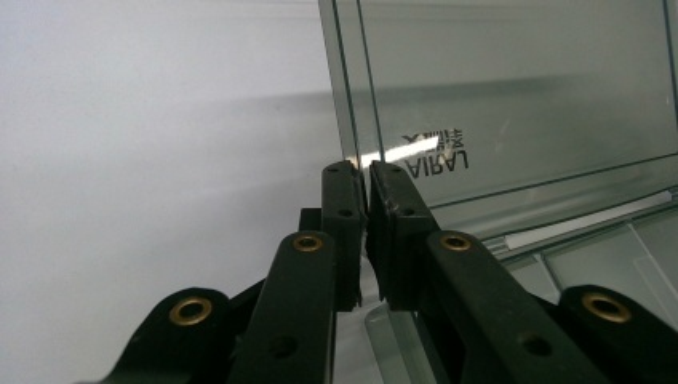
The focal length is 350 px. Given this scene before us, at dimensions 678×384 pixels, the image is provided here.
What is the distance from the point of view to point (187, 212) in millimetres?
128

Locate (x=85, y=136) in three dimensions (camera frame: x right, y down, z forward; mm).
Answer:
(-96, -21, 130)

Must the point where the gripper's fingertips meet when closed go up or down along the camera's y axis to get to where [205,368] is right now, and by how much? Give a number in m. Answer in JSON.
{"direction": "down", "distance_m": 0.019}

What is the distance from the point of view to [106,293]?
110mm

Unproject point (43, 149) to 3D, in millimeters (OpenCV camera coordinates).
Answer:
(-107, -15, 124)

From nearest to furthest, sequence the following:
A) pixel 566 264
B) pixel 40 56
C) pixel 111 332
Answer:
1. pixel 111 332
2. pixel 40 56
3. pixel 566 264

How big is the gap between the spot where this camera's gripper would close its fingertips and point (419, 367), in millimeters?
59

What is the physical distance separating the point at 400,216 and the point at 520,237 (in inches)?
4.36

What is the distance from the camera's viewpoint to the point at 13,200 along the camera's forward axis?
0.114 m

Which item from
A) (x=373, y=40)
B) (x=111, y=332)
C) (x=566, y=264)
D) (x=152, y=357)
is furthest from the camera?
(x=373, y=40)

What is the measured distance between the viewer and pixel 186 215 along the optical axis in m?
0.128

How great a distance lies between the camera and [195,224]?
5.01 inches

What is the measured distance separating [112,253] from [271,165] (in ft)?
0.213

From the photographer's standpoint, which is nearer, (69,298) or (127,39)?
(69,298)

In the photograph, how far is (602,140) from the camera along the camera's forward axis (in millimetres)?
213

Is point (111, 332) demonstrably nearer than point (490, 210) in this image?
Yes

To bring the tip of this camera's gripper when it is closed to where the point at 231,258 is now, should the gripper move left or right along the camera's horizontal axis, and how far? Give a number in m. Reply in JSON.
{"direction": "left", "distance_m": 0.048}

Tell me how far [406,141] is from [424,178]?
0.066 feet

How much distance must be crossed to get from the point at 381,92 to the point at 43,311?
15.9 centimetres

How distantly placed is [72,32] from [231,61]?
6.6 cm

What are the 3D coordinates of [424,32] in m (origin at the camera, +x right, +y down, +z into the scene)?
(0.052, -0.096, 0.209)

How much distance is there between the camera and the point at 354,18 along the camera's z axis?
7.91 inches

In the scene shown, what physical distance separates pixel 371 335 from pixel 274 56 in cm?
13.7

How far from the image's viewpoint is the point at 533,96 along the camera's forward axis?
21.1 centimetres

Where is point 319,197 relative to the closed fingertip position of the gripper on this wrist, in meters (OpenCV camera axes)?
(-0.018, -0.005, 0.032)

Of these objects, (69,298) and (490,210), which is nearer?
(69,298)

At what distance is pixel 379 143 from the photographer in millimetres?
165
